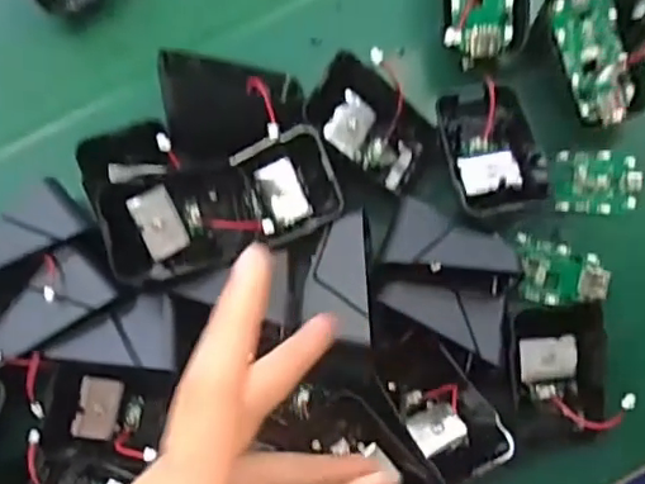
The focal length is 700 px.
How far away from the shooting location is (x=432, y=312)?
31.8cm

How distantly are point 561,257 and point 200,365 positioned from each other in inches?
9.16

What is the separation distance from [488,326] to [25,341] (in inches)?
8.21

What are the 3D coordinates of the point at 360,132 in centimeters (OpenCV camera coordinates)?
(1.9, -5.3, 35.7)

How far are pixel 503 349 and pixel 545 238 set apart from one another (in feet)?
0.247

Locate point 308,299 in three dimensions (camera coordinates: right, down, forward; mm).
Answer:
(-7, 27, 325)

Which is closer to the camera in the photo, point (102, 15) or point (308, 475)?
point (308, 475)

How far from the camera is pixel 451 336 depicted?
0.313 meters

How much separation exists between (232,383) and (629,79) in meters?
0.273

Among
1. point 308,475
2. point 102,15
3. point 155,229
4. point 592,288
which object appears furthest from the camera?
point 102,15

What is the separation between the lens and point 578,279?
362 millimetres

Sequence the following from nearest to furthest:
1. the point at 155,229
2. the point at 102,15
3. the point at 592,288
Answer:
1. the point at 155,229
2. the point at 592,288
3. the point at 102,15

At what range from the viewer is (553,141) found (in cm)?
37.4

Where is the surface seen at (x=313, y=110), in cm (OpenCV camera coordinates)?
(-0.4, -5.9, 33.3)

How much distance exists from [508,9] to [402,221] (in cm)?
12.1

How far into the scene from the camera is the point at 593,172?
375 mm

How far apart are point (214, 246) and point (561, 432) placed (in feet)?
0.635

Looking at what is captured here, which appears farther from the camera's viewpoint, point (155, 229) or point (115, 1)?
point (115, 1)

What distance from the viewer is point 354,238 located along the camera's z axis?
0.322 m

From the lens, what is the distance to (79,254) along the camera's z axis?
1.047ft

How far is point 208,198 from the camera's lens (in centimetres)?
33.2

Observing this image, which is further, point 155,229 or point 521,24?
point 521,24

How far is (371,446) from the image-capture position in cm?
32.3
